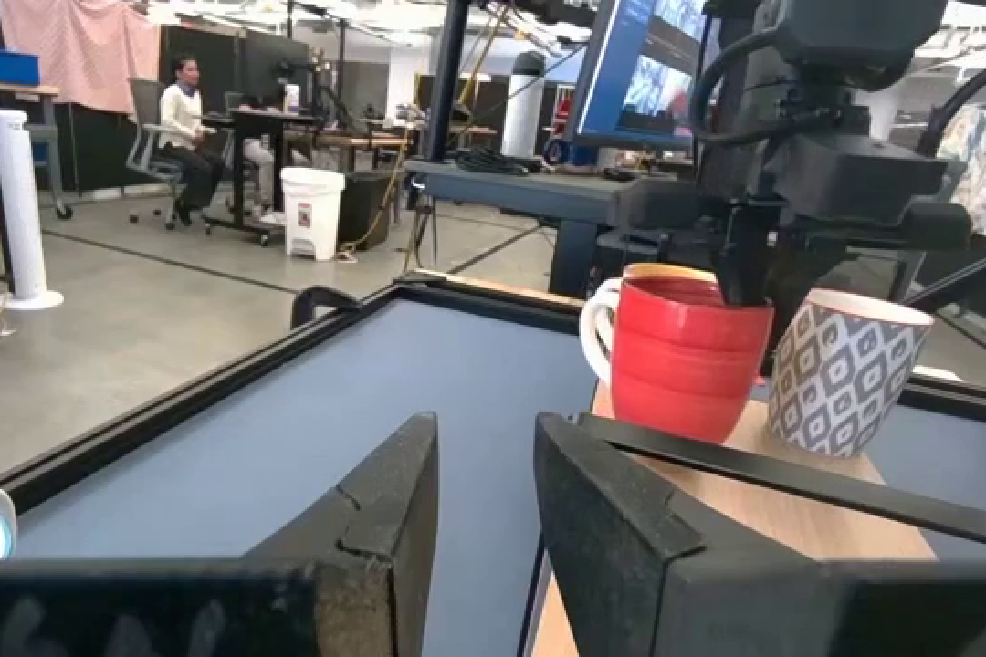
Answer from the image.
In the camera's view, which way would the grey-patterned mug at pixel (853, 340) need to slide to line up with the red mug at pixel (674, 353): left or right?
Left.
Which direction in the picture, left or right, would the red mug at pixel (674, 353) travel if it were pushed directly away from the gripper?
Right.
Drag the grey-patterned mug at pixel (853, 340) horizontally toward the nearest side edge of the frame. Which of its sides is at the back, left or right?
Left.
